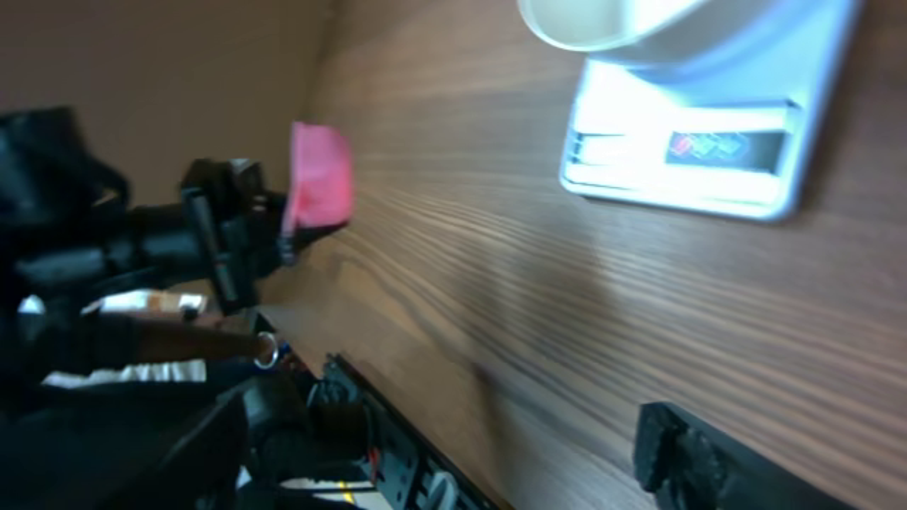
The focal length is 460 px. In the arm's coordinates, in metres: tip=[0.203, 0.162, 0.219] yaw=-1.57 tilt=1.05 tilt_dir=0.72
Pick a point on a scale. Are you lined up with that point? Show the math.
Scale: at (690, 136)
Where the gripper would land, going straight down: (778, 402)
Offset right in the image ≈ -0.015 m
Offset up in the image ≈ 0.155 m
Image right, in the arm's axes = (cos(yaw), sin(yaw)) = (cos(-1.57), sin(-1.57)) = (0.001, -1.000)
Image up, in the arm's axes = (-sin(yaw), cos(yaw)) = (1.000, 0.001)
Move = offset right × image right + offset up × image up = -0.015 × (0.001, -1.000) + 0.155 × (1.000, 0.001) = (0.155, 0.015) m
Goal = tip + move = (0.203, 0.162) + (0.155, 0.015) = (0.358, 0.177) m
Distance to move = √(0.155² + 0.015²) = 0.156 m
Lined up (within 0.02 m)? 0.156 ≥ 0.02, so no
